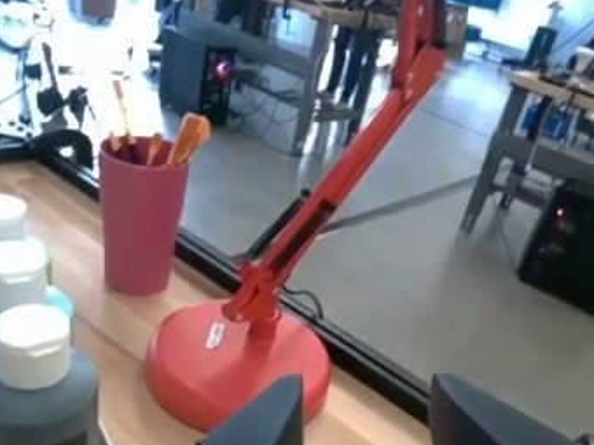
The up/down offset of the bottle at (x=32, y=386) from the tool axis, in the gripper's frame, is 50 mm down.
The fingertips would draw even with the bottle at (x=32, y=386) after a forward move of 96 mm.
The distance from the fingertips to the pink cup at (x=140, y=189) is 412 mm.
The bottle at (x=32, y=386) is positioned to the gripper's left.
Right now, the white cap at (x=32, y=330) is 160 mm from the gripper tips.
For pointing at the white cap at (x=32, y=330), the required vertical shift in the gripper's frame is down.
